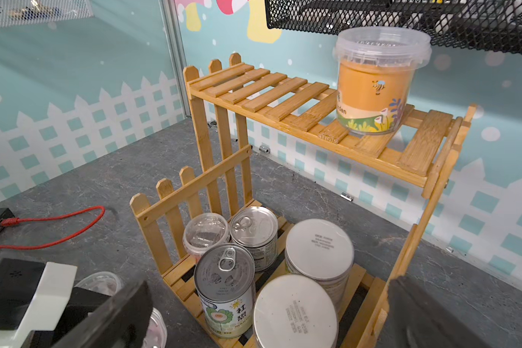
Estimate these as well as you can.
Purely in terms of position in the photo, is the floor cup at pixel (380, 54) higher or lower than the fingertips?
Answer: higher
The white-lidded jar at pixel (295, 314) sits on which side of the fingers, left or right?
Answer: right
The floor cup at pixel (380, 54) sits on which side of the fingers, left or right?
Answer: right
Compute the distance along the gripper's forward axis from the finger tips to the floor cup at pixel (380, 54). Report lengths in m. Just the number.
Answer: 0.122
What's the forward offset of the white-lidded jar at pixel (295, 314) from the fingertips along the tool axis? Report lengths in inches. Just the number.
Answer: 3.9
